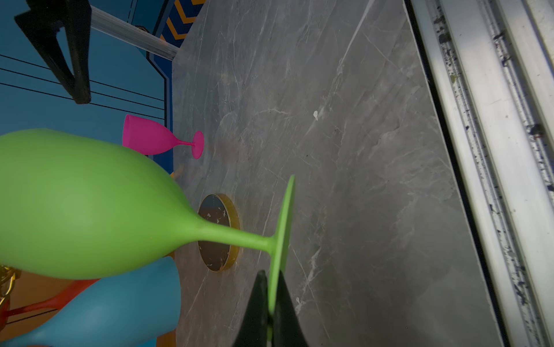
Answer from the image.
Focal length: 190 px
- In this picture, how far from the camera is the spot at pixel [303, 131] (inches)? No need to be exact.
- 11 inches
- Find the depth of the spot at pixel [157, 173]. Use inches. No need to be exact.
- 4 inches
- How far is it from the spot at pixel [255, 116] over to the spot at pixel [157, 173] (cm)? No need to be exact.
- 28 centimeters
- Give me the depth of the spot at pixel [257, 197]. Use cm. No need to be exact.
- 35 centimeters
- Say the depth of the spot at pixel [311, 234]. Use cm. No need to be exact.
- 27 centimeters
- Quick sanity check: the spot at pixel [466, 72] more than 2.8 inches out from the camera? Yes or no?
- yes
